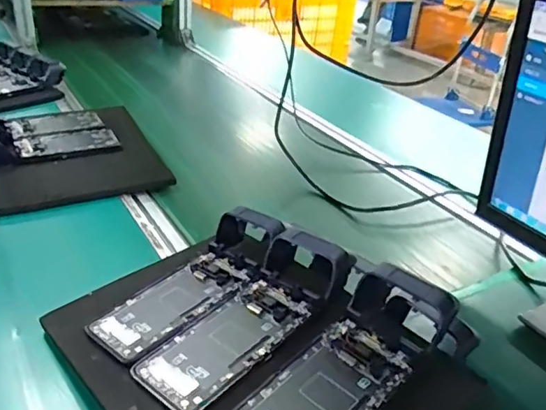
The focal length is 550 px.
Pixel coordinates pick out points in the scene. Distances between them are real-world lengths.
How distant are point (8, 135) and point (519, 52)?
742 mm

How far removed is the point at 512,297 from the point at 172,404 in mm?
429

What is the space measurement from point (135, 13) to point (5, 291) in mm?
919

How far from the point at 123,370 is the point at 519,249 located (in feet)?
1.786

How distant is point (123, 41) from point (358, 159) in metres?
1.024

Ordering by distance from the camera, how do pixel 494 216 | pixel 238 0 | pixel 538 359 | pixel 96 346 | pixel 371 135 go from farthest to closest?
pixel 371 135, pixel 238 0, pixel 494 216, pixel 538 359, pixel 96 346

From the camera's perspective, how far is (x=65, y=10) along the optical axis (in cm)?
140.0

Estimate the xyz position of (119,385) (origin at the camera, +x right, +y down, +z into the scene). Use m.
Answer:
(-0.128, 0.151, 0.451)

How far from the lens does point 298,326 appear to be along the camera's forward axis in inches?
19.14

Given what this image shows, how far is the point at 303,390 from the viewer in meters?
0.430

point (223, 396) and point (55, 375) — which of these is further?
point (55, 375)

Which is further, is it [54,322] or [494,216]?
[494,216]

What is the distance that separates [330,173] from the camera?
2.960 feet

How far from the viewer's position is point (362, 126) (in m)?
2.652

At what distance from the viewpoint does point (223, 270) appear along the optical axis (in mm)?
561

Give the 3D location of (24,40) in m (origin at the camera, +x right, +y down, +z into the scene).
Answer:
(-0.635, -0.418, 1.373)

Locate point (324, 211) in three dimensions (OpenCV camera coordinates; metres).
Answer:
(0.076, 0.009, 0.811)

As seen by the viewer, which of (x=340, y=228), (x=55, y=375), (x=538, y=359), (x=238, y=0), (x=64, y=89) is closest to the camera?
(x=538, y=359)

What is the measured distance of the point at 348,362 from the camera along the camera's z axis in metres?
0.450

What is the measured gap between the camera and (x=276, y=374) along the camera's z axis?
17.41 inches

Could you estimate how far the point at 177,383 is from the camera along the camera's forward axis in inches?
17.16

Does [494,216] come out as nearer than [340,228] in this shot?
Yes
